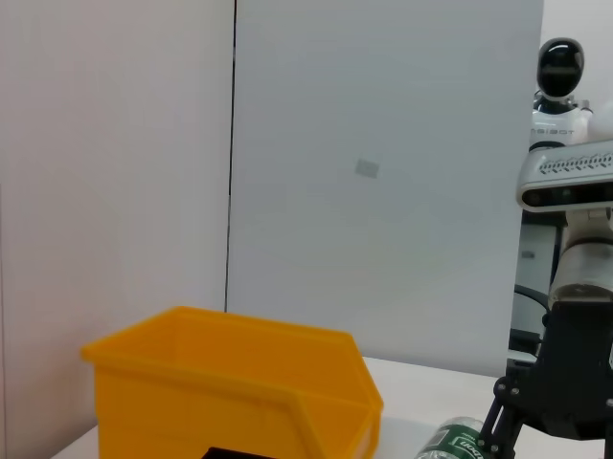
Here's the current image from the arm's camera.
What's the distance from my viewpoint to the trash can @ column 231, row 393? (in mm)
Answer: 421mm, roughly.
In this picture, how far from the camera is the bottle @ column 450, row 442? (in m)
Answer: Somewhere near 0.467m.
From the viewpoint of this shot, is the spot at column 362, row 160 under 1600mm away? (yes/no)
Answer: Yes
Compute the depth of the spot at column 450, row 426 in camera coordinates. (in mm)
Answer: Somewhere near 495mm.
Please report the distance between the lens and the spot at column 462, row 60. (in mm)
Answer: Around 746mm.
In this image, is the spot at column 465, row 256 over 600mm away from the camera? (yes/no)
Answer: Yes
